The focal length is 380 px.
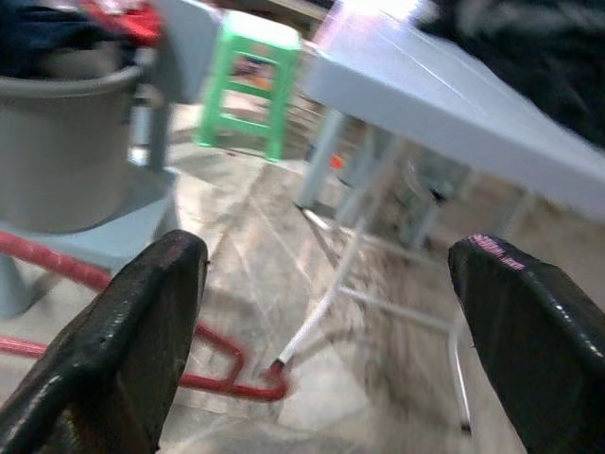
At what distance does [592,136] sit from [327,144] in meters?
0.798

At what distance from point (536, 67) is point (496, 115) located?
0.172 meters

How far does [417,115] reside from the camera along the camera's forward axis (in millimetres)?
355

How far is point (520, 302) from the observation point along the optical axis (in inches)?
2.85

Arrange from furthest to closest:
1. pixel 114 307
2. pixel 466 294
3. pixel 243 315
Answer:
pixel 243 315, pixel 466 294, pixel 114 307

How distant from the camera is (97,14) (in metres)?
0.538

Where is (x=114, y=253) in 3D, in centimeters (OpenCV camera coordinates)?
(-33.8, 5.1, 67.7)

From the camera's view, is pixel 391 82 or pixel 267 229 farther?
pixel 267 229

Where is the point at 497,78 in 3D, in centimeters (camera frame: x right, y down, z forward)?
(25.1, -18.9, 48.7)

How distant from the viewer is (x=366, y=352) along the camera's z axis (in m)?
1.018

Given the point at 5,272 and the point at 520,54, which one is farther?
the point at 5,272

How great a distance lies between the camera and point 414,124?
1.182 ft

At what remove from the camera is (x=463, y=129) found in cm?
35.5

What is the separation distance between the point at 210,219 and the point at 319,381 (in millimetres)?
578

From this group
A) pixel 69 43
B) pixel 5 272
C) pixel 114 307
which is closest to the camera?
pixel 114 307

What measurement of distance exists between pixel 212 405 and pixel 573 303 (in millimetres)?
880

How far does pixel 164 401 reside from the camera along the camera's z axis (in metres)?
0.075

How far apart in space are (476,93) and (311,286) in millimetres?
801

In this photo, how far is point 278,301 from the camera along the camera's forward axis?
3.442 ft

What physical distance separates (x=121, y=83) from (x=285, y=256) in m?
0.734

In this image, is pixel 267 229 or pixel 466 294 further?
pixel 267 229

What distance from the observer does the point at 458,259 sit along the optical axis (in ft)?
0.317

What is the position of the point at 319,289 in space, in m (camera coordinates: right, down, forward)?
(0.049, 0.190, 1.119)
